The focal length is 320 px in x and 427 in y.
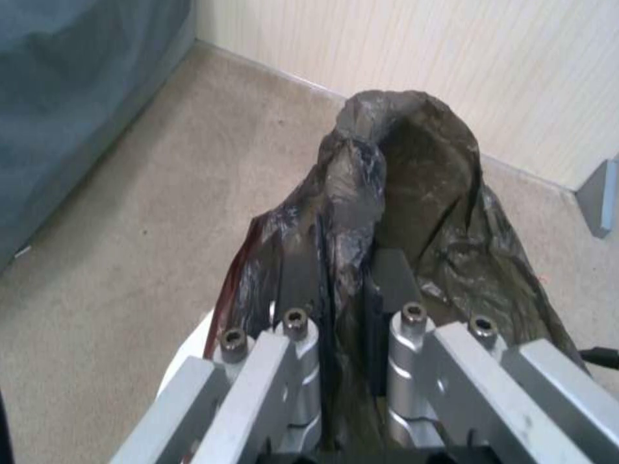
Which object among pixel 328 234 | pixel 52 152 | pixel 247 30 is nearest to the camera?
pixel 328 234

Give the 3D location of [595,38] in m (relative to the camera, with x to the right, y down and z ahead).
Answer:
(0.647, -0.329, 0.722)

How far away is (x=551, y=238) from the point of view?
0.81 m

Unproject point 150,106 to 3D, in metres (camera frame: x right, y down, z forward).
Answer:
(-0.363, -0.216, 0.729)

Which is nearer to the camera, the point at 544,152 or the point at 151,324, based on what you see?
the point at 151,324

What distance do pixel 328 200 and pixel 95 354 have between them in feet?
1.46

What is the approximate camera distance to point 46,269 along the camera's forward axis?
0.48 m

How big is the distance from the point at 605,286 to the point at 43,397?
3.606ft

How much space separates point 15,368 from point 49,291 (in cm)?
9.0

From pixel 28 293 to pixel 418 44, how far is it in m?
0.88

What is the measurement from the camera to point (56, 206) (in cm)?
52.3

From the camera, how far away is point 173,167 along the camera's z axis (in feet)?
2.13

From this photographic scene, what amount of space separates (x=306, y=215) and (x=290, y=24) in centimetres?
81.9

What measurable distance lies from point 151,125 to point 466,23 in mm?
748

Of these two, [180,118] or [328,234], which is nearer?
[328,234]

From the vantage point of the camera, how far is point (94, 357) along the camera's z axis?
430 mm

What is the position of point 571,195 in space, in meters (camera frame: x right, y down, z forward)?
(0.788, -0.084, 0.955)

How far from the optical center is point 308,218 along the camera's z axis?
137 mm

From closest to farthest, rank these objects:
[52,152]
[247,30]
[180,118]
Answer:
[52,152] → [180,118] → [247,30]

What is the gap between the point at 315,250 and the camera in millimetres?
125

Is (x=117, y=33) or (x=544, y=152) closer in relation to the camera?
(x=117, y=33)

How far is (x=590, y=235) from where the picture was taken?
86.6 cm

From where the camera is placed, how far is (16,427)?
0.37m
